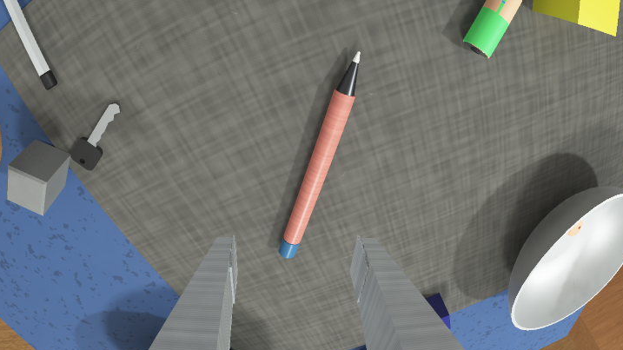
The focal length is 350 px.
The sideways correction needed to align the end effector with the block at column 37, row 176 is 143 mm to the left.
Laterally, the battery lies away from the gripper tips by 111 mm to the right.
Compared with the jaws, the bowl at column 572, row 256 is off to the right.
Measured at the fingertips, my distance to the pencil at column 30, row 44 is 183 mm.
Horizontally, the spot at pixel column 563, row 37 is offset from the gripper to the right.
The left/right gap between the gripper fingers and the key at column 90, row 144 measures 119 mm to the left.
